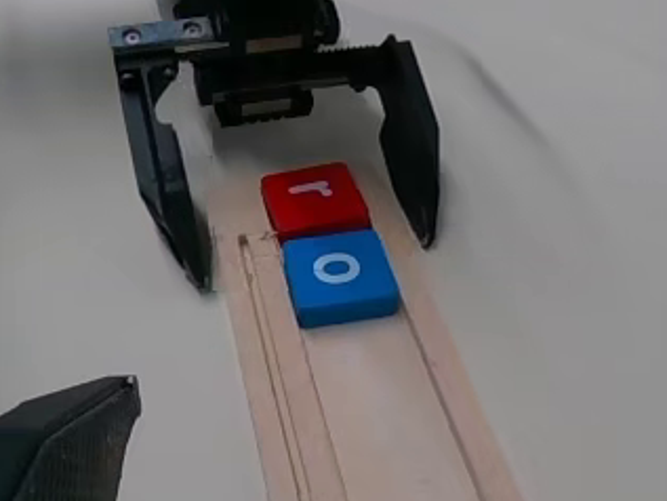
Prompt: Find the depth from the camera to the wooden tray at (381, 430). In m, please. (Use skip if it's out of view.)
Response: That's 0.229 m.

